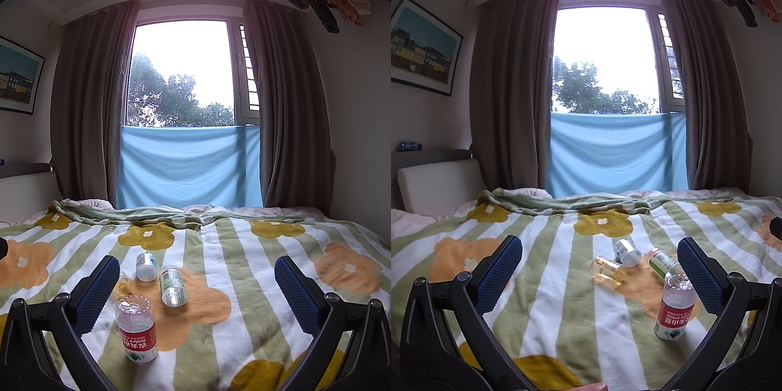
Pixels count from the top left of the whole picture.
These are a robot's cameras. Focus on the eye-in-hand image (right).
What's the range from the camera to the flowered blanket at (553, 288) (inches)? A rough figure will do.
16 inches

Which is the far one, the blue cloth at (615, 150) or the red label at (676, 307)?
The blue cloth

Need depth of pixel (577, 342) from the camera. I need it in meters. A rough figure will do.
0.25 meters

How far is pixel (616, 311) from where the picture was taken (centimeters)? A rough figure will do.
33 centimeters

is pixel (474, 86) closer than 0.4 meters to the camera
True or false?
False

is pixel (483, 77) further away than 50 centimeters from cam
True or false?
True

